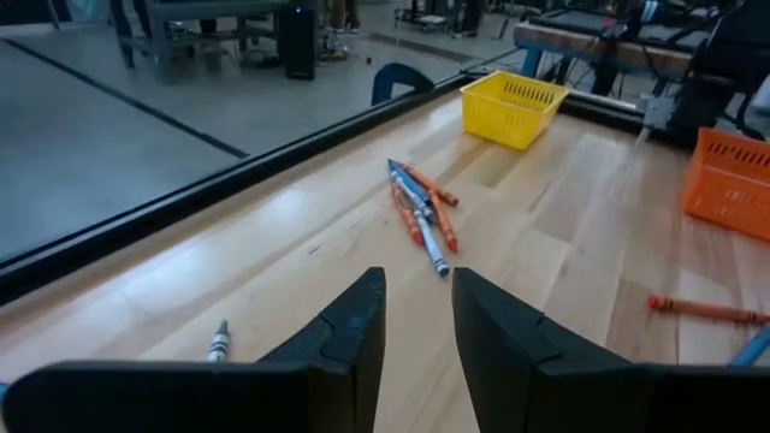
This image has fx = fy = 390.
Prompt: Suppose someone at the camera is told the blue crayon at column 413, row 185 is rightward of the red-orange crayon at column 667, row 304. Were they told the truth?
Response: no

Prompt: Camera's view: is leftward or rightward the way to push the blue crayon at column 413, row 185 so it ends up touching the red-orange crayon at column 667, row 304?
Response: rightward

